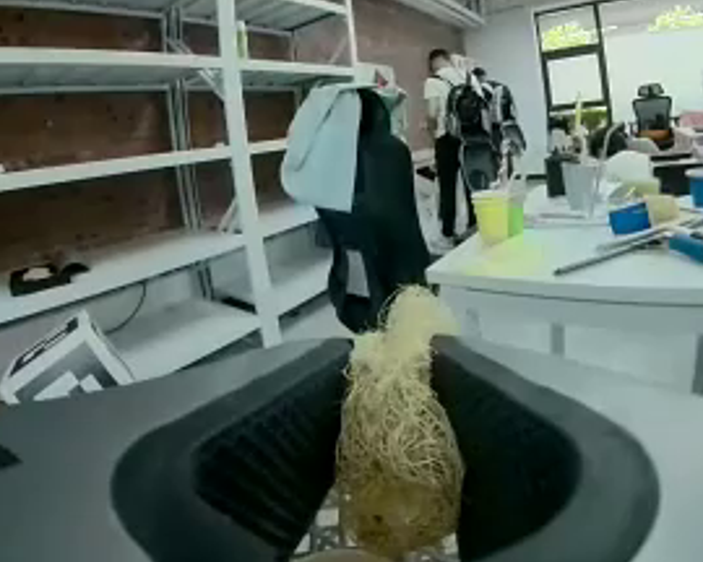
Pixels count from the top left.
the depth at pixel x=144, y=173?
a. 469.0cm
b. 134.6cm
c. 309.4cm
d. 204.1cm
d.
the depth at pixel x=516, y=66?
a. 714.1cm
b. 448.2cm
b.
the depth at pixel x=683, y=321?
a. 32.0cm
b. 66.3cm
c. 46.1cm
c.
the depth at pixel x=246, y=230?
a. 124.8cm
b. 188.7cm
b.
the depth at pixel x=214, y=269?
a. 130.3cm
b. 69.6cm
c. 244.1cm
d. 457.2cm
c.
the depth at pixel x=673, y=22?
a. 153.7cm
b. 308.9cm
b.
